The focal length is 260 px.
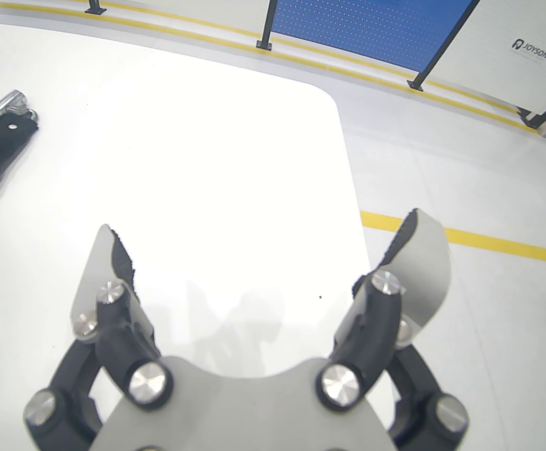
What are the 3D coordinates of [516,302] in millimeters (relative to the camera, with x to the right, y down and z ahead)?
(1127, 358, 1227)

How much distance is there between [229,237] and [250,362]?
0.342ft

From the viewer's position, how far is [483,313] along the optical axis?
1149mm

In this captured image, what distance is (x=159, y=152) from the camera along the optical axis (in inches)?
10.63

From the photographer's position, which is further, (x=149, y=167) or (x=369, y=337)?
(x=149, y=167)

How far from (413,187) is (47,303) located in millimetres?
1691

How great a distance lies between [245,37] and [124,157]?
2385 millimetres

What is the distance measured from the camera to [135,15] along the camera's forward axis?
188.5 centimetres

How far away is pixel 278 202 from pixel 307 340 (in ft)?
0.443

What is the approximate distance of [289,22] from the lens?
1962 millimetres

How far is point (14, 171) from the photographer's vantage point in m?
0.215

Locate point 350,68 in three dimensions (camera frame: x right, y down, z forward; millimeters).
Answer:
(671, -1352, 2177)

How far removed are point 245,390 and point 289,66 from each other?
2.350 metres

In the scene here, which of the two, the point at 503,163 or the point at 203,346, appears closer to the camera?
the point at 203,346

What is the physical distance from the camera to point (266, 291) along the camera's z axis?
22.0 cm

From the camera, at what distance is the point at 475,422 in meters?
0.899

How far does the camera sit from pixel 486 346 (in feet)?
3.498

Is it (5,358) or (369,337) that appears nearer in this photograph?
(369,337)

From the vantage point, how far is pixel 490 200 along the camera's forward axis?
1627mm

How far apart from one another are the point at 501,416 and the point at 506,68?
8.478 ft

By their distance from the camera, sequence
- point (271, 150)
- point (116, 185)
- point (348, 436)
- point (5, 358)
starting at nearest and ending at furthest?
point (348, 436) < point (5, 358) < point (116, 185) < point (271, 150)

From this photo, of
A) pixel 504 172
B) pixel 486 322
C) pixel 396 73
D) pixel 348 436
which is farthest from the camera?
pixel 396 73

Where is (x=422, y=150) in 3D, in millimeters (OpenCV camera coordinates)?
(1002, -502, 1755)
